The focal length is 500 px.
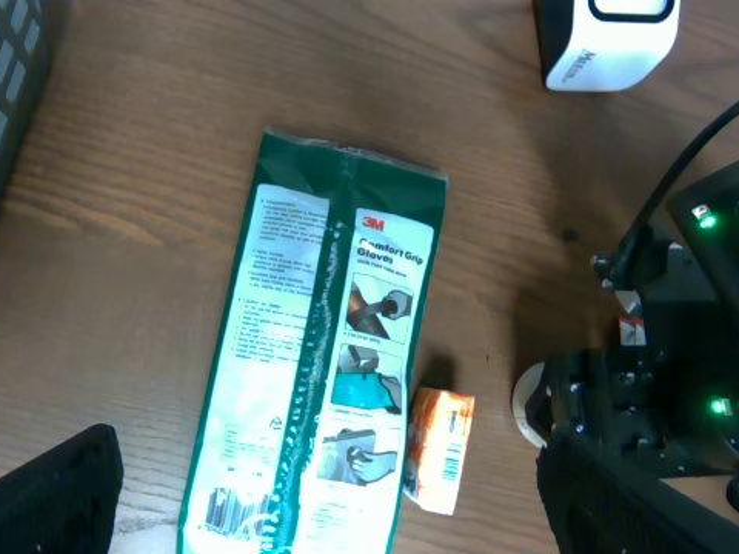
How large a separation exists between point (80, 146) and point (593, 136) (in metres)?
0.418

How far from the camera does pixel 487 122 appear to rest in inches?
16.83

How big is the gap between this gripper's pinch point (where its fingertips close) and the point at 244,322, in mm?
233

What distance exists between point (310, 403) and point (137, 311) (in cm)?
14.2

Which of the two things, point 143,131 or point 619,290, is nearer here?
point 619,290

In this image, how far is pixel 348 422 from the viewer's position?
12.51 inches

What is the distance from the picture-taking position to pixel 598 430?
269 millimetres

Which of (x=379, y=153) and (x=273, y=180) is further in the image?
(x=379, y=153)

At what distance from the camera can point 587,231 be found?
1.412 ft

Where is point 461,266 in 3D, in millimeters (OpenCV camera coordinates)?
(71, -8, 401)

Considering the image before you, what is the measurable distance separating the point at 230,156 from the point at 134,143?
0.071 metres

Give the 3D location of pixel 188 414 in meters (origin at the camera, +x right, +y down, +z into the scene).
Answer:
(-0.127, 0.097, 0.341)

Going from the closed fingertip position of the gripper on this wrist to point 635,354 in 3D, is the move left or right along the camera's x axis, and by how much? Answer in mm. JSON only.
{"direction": "right", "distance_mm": 147}

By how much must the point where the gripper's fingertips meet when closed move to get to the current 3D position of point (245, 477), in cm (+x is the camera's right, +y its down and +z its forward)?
(-6.8, 9.0, 20.8)

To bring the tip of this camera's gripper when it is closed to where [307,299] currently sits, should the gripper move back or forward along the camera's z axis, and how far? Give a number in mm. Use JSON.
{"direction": "forward", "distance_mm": 228}

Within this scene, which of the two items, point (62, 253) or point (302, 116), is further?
point (302, 116)

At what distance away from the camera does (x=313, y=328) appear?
32.1 centimetres

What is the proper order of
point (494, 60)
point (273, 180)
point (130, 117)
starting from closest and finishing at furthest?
point (273, 180) → point (130, 117) → point (494, 60)

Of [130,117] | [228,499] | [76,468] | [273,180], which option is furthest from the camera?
[130,117]

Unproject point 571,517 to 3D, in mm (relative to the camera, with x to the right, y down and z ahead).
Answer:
(34, 41, 87)

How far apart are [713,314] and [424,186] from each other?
0.619 feet

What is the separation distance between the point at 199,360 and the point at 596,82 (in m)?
0.395

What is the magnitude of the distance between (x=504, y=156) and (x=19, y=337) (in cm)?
39.4

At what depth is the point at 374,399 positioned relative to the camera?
0.324 meters

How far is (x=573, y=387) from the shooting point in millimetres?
279

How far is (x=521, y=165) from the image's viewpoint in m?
0.428

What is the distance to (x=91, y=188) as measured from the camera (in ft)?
1.148
